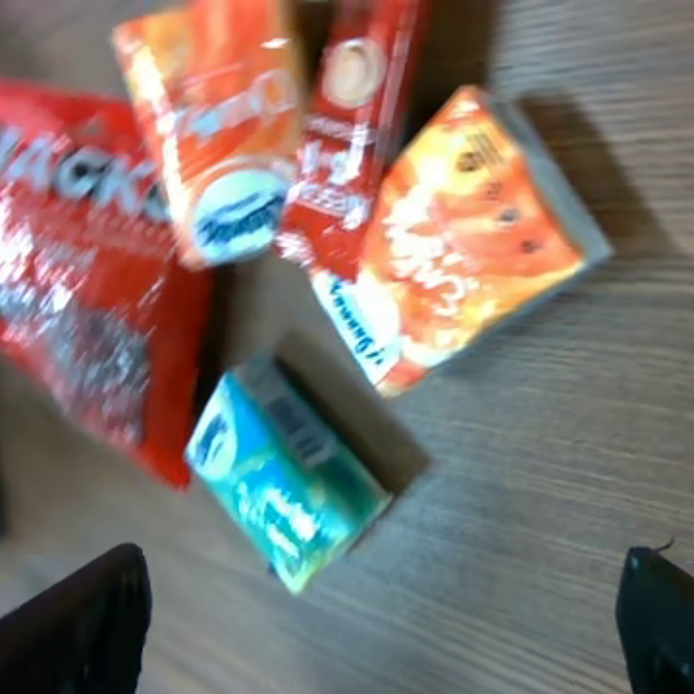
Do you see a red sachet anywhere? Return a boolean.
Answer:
True
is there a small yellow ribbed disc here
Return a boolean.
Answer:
False
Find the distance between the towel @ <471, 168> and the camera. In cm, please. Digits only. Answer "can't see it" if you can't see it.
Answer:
can't see it
